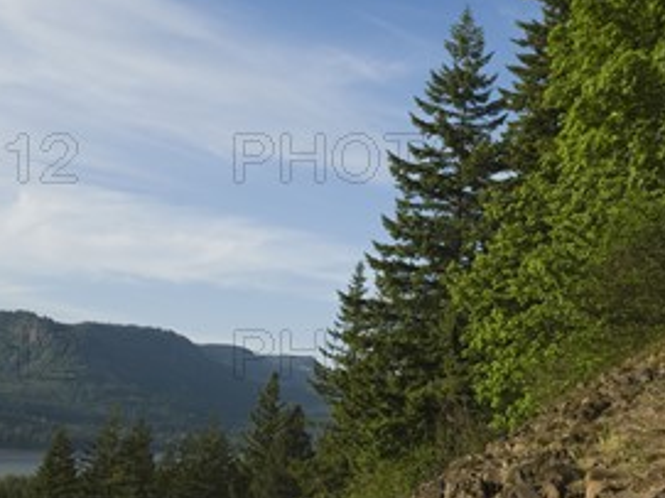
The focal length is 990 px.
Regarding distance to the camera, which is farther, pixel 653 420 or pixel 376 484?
pixel 376 484

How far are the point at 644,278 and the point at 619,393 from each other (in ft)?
27.3

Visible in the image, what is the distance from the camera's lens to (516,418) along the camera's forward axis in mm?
22544

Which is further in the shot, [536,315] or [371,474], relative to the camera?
[371,474]

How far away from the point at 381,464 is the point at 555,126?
14747 millimetres

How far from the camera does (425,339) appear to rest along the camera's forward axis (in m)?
39.6

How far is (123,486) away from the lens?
249 ft

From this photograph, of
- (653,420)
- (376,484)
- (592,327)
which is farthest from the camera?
(376,484)

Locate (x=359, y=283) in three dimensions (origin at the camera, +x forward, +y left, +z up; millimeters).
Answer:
(45455, -1287, -1551)

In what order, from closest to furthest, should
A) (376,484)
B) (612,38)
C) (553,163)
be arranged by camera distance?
(612,38), (553,163), (376,484)

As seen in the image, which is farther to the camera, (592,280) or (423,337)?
(423,337)

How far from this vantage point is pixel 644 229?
17.4m

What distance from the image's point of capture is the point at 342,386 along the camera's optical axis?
140 feet

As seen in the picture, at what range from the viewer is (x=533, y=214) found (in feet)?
88.3

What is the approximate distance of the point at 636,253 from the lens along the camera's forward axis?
17451 millimetres

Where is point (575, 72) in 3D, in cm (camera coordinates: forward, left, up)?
(1472, -368, 269)

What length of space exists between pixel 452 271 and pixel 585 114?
66.5 ft

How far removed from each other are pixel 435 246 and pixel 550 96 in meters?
26.3

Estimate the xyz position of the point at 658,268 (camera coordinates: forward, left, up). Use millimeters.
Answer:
(17160, -5809, -358)

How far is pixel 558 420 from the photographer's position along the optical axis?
9.37 m

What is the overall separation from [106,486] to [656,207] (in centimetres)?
6485

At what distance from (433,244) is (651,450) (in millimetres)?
34658

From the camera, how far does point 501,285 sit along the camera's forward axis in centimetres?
2713
